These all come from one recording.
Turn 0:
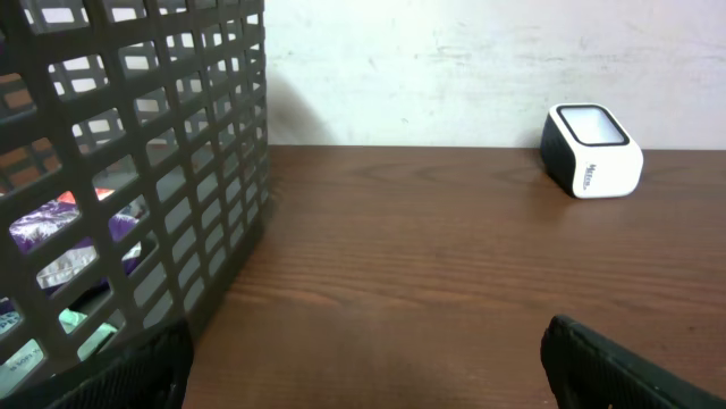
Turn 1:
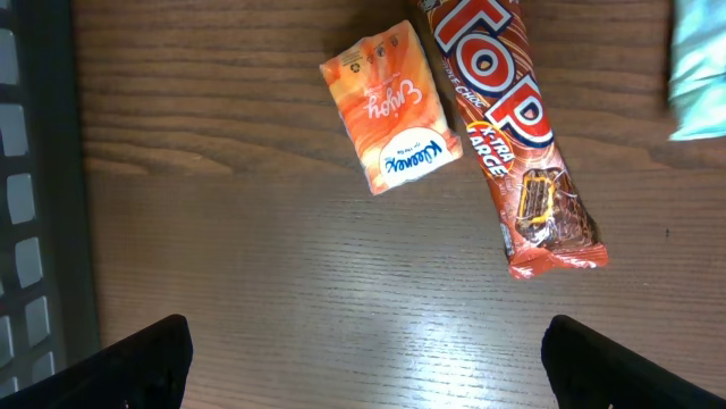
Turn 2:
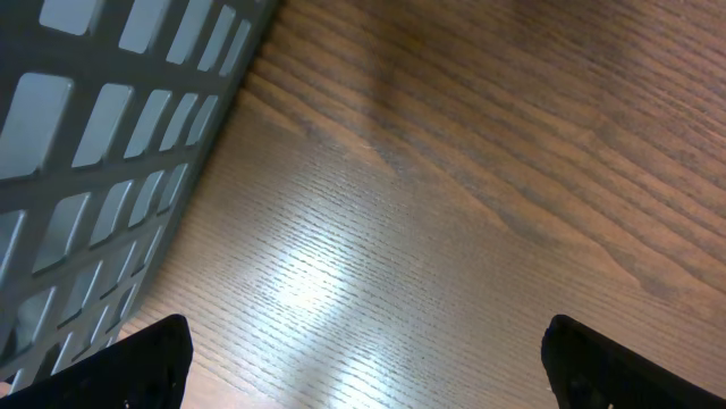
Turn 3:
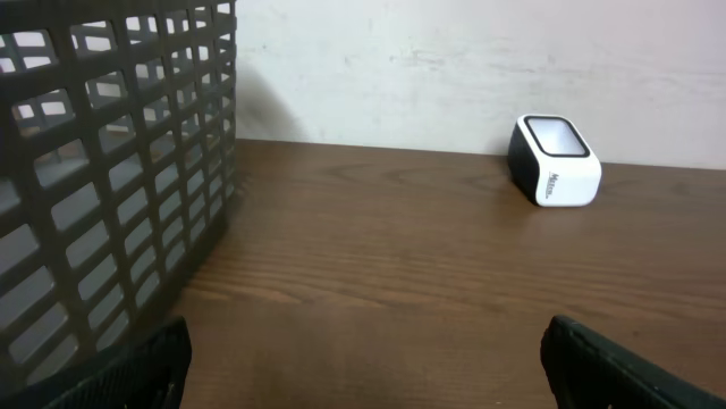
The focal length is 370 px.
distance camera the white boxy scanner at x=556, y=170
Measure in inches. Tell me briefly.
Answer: I'd say 18.0 inches.
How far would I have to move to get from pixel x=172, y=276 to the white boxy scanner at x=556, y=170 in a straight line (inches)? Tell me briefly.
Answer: 17.2 inches or so.
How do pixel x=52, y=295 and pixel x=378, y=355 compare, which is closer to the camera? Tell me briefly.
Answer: Looks like pixel x=52, y=295.
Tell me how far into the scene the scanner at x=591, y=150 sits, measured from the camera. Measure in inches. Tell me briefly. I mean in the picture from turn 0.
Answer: Estimated at 17.5 inches.
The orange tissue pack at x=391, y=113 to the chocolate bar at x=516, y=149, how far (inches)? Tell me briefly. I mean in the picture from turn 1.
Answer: Estimated: 2.6 inches.
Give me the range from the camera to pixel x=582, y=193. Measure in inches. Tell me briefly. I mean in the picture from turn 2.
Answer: Close to 8.4 inches.
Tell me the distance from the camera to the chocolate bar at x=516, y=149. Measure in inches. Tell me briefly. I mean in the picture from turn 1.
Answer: The chocolate bar at x=516, y=149 sits about 7.4 inches away.
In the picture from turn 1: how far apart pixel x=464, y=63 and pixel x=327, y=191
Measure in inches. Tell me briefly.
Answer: Around 4.1 inches.
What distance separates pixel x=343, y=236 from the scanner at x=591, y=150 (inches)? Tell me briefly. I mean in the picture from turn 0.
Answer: Best guess: 12.6 inches.
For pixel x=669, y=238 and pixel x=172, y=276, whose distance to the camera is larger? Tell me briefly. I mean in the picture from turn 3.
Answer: Pixel x=669, y=238 sits farther back.
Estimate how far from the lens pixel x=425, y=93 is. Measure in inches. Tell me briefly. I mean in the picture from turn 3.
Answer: I'd estimate 22.4 inches.
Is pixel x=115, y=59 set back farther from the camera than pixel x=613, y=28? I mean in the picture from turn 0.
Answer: No.
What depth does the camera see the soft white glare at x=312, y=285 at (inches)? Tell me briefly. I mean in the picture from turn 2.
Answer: About 9.3 inches.
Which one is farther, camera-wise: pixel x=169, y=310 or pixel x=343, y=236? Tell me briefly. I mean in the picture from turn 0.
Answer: That's pixel x=343, y=236.
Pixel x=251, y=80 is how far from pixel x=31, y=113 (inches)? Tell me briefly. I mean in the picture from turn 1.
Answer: roughly 4.6 inches
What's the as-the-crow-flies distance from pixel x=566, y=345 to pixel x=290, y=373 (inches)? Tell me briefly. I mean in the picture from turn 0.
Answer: The distance is about 8.8 inches.
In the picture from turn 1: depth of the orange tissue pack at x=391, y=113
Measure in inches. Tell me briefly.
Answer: Roughly 7.2 inches.
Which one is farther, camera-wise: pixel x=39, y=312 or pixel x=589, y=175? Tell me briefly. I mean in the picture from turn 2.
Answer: The more distant is pixel x=589, y=175.
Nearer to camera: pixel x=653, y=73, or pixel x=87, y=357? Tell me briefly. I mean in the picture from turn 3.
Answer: Should be pixel x=87, y=357.
